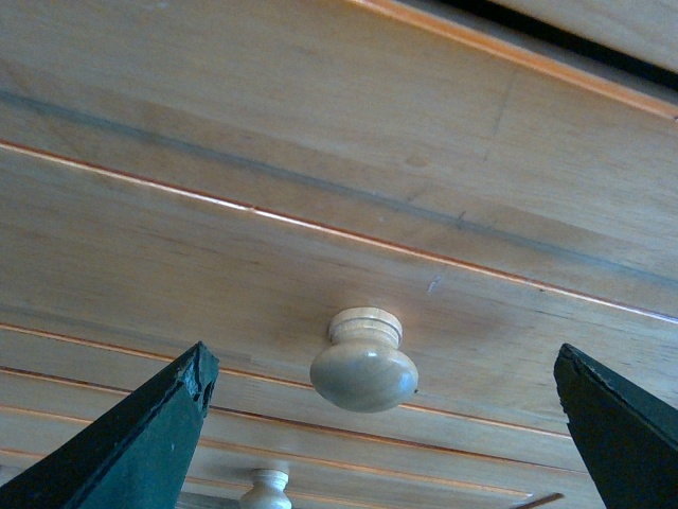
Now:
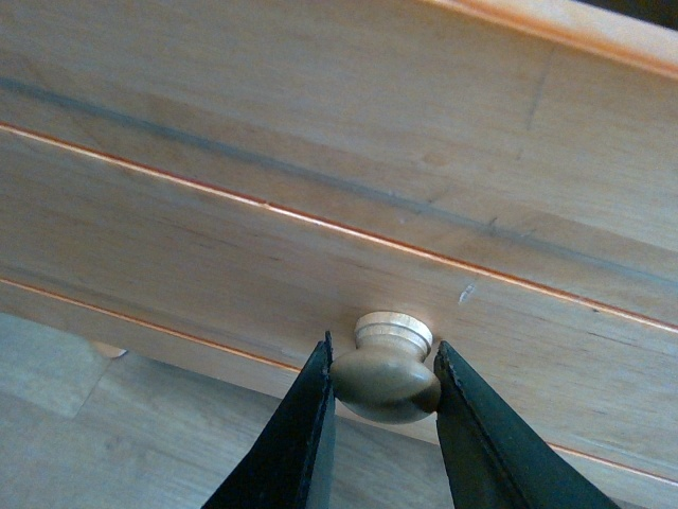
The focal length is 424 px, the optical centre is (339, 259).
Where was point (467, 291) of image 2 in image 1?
moved
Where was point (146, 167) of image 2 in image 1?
moved
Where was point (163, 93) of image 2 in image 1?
moved
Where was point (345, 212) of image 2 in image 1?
moved
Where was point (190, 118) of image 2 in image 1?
moved
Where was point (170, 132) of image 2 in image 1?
moved
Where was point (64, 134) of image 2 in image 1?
moved
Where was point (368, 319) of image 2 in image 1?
moved
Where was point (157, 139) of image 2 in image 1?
moved
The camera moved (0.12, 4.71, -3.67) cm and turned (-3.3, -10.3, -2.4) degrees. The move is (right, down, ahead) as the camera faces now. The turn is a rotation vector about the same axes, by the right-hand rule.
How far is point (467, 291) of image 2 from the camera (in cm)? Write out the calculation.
In image 1: it moved, so can't triangulate
Depth by eye: about 8.3 cm
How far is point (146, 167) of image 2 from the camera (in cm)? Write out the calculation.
In image 1: it moved, so can't triangulate
Depth by eye: about 7.4 cm
